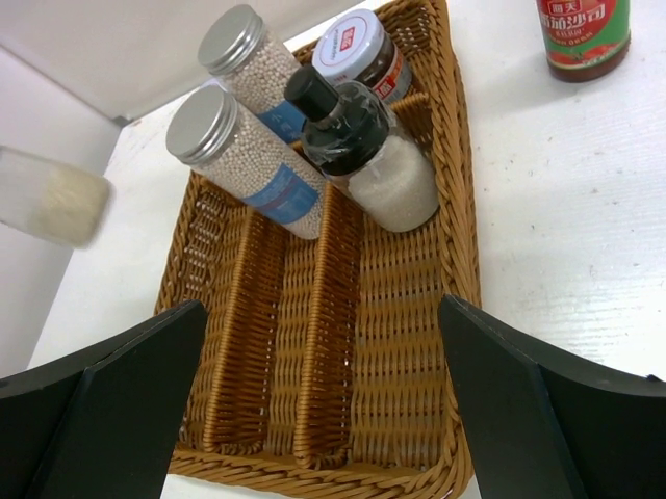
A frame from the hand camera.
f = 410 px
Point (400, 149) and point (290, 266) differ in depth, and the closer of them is point (400, 149).
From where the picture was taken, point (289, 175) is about 12 inches away.
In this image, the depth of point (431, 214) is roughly 12 inches.
